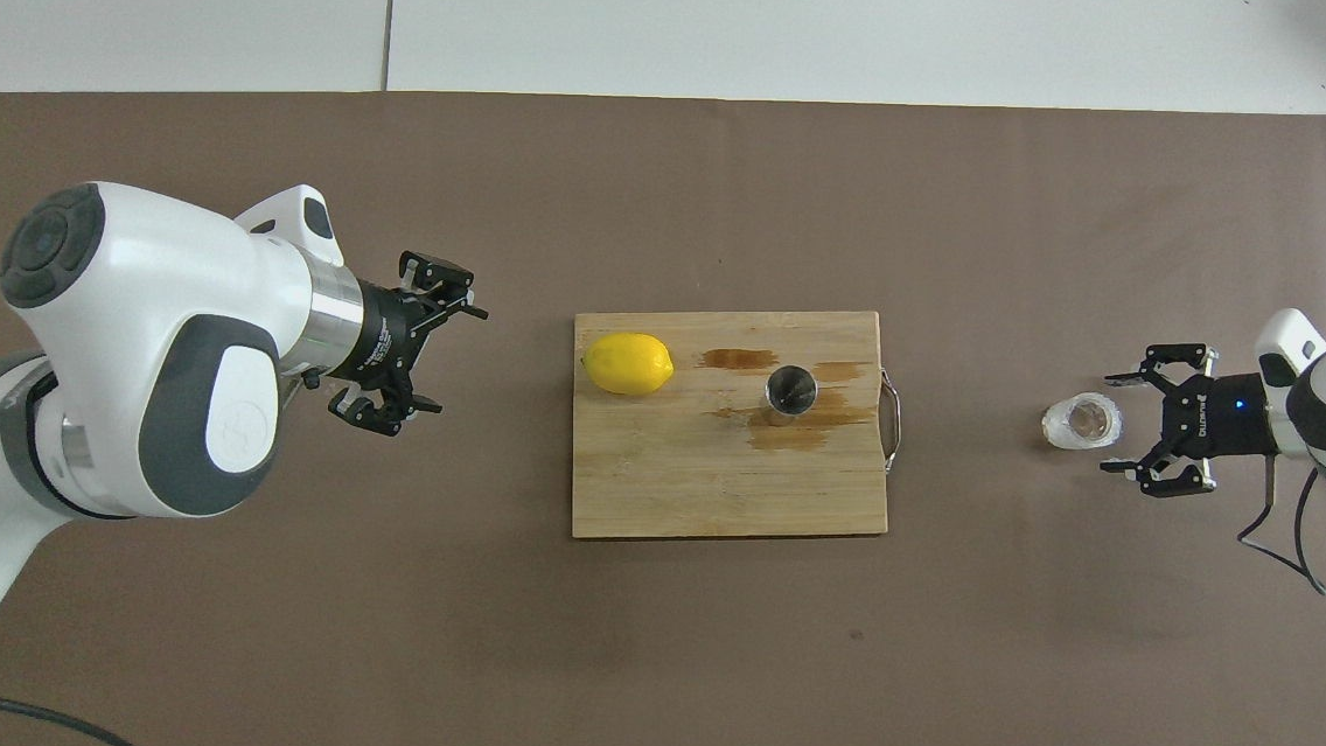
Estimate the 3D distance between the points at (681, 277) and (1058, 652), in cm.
57.4
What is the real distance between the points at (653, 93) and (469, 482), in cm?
49.1
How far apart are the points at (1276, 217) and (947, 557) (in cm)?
55.2
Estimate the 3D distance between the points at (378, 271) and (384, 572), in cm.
33.1
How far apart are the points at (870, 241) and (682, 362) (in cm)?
25.8
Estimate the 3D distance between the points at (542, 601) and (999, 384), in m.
0.553
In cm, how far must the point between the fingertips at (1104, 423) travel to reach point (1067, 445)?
4.4
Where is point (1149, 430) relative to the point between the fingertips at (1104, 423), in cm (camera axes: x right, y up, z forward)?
6.6, -0.8, 3.5
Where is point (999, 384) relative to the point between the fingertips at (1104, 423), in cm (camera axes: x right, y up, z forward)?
-9.8, 4.2, 3.8
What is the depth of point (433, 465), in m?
0.867
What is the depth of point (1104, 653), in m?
0.850
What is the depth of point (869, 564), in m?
0.859
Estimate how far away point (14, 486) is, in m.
0.437
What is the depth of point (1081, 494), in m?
0.871
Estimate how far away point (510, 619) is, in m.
0.850
